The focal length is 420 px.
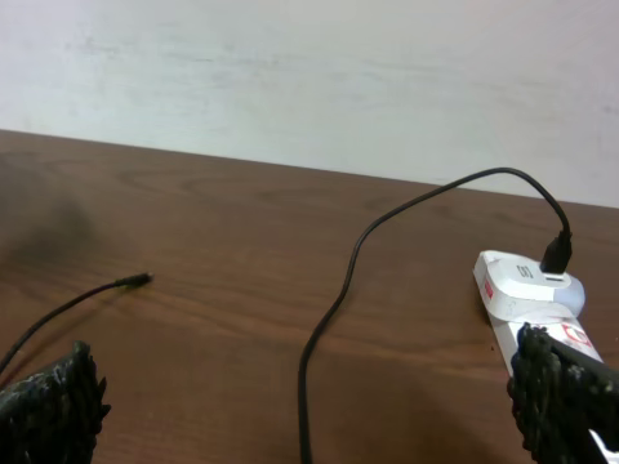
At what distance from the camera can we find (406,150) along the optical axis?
591 millimetres

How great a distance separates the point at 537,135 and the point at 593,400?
574 mm

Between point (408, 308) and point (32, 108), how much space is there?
0.64m

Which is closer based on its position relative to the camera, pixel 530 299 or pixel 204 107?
pixel 530 299

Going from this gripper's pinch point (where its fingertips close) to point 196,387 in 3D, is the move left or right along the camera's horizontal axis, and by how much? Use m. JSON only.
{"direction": "left", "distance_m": 0.074}

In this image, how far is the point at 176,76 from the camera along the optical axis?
1.902 feet

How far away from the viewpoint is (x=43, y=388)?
7.6 cm

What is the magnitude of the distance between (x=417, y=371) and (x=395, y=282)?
0.11 meters

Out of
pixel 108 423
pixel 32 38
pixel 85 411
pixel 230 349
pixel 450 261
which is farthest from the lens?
pixel 32 38

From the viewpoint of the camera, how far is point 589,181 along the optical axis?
58.3 centimetres

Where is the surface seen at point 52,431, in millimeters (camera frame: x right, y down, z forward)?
(-50, 39, 79)

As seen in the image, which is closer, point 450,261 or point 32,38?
point 450,261

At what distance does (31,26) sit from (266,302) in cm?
54.1

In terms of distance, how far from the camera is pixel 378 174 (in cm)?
61.4

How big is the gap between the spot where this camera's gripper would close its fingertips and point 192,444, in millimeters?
194

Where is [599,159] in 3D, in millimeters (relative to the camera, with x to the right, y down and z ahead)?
(387, -98, 568)

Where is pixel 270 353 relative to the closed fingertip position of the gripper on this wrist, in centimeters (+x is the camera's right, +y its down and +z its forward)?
(-2.6, 5.8, 22.1)

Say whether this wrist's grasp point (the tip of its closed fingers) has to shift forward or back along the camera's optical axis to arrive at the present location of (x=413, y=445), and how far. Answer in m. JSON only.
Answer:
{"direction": "forward", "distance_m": 0.167}

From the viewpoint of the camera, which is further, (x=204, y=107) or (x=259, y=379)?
(x=204, y=107)

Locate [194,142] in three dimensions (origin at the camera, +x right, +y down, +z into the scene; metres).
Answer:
(-0.175, -0.135, 0.625)

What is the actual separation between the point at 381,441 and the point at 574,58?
50.5 cm

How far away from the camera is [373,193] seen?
56.6cm

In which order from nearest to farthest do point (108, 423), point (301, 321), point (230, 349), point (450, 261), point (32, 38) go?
point (108, 423), point (230, 349), point (301, 321), point (450, 261), point (32, 38)

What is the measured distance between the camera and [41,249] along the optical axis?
404 mm

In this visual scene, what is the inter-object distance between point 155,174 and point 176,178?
0.107 ft

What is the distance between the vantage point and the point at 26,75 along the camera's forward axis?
0.61m

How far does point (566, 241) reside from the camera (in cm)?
32.4
